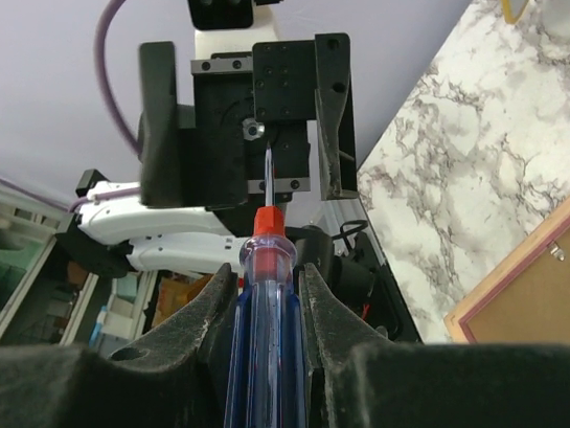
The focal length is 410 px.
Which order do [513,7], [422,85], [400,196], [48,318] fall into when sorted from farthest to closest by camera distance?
[48,318]
[422,85]
[400,196]
[513,7]

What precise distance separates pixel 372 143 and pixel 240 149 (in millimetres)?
570

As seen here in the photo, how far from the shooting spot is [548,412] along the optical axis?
0.030 m

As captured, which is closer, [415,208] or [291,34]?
[415,208]

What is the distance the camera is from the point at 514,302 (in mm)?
356

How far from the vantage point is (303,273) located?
0.410 feet

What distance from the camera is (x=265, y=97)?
254mm

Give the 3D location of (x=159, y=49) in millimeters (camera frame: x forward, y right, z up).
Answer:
(244, -74, 97)

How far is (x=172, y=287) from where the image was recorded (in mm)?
2626

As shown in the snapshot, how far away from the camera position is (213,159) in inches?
10.12

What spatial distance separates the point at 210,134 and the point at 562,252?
29.7cm

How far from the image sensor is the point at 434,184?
531mm

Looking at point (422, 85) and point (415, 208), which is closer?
point (415, 208)

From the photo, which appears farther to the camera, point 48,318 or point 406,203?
point 48,318

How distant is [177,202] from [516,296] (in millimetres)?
306

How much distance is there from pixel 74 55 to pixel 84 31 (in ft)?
0.139

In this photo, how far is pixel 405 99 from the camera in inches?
28.95

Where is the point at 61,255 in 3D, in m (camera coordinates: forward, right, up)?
(2.556, -1.393, -0.261)

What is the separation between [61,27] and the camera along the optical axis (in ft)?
2.013

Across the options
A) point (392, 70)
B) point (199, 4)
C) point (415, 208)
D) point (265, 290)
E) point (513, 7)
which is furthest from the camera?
point (392, 70)

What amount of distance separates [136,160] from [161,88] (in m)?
0.555

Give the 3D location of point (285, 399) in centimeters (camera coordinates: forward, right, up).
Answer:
(9.6, 0.0, -4.4)

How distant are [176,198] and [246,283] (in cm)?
11.2
